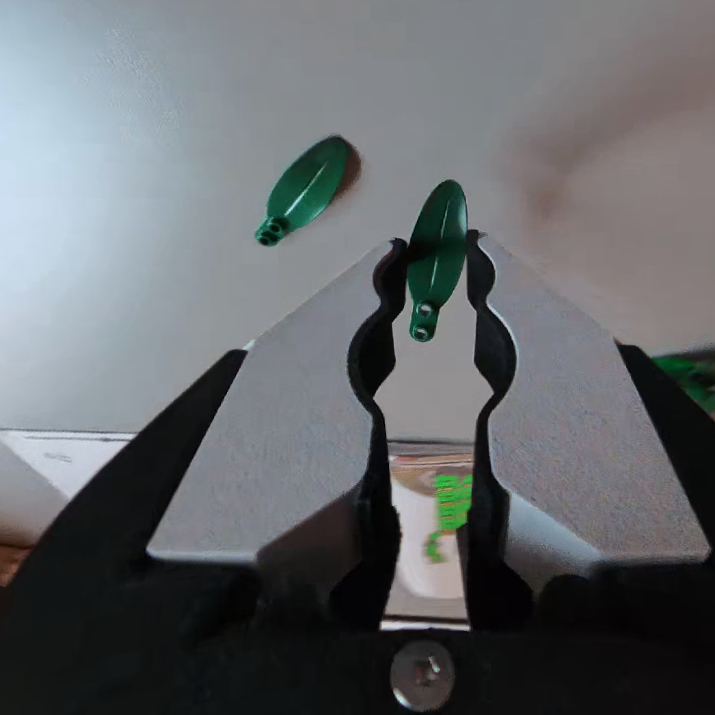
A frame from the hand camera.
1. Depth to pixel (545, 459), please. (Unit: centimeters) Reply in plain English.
Roughly 7.4 centimetres.
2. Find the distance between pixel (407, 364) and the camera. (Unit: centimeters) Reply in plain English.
About 22.5 centimetres.
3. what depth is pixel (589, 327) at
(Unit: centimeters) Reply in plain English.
I'd say 9.4 centimetres.
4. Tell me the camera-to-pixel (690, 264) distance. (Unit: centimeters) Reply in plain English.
Estimated at 16.0 centimetres.
